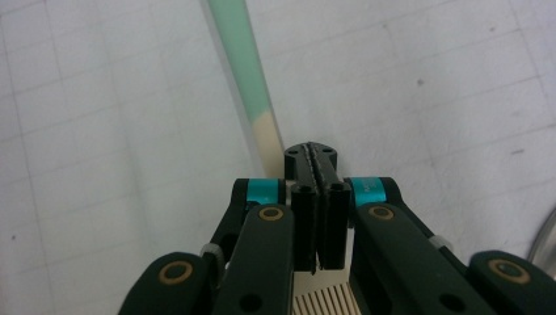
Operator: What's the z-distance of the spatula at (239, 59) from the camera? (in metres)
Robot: That's 0.120 metres.
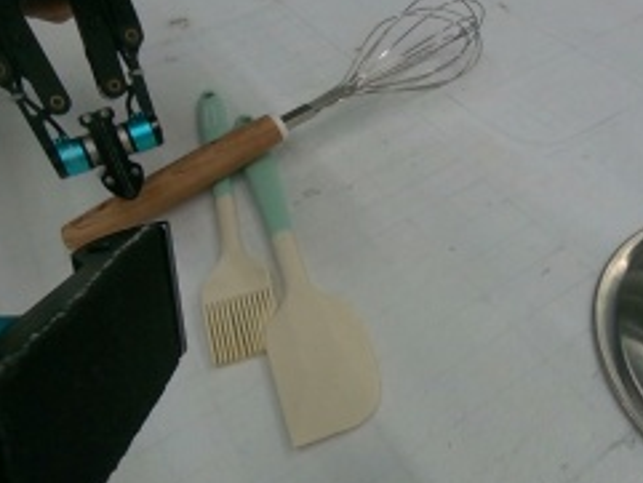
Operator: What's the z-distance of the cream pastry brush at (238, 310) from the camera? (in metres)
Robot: That's 0.261 metres.
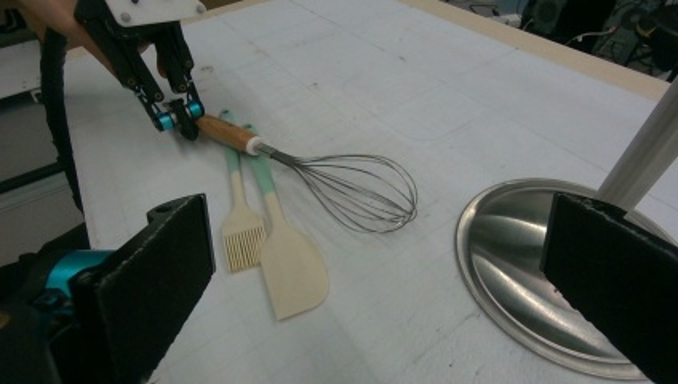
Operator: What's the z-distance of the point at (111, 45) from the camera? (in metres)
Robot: That's 0.271 metres.
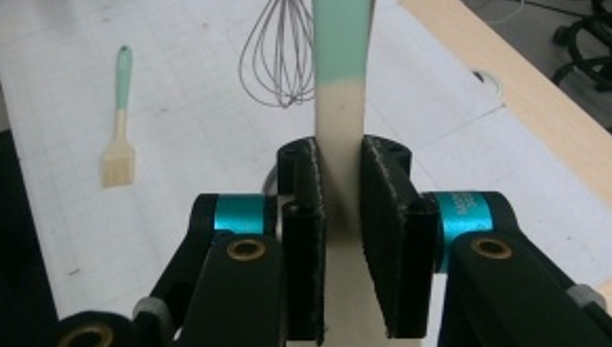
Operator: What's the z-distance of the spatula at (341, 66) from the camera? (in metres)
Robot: That's 0.105 metres.
